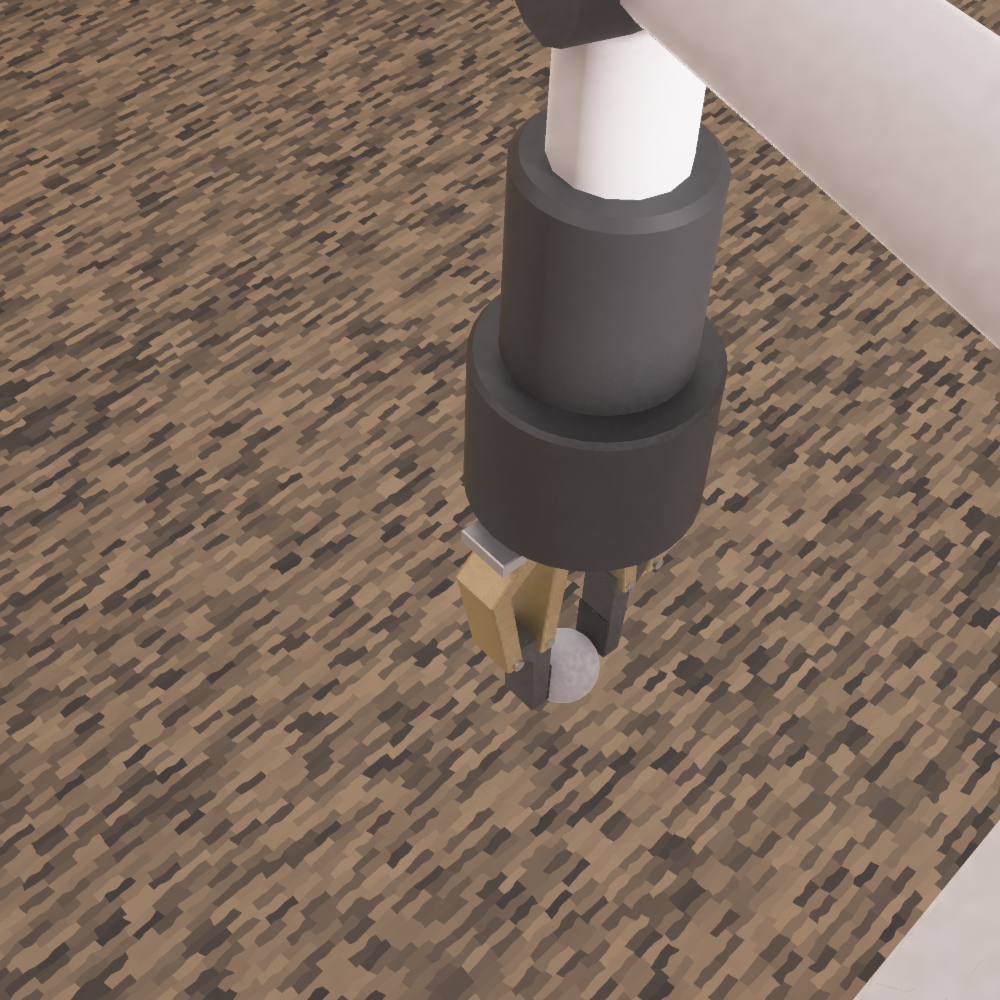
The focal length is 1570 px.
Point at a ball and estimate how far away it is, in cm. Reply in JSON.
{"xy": [572, 666], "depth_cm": 60.1}
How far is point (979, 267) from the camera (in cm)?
25.5
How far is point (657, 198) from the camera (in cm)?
41.7
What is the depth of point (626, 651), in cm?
185.4
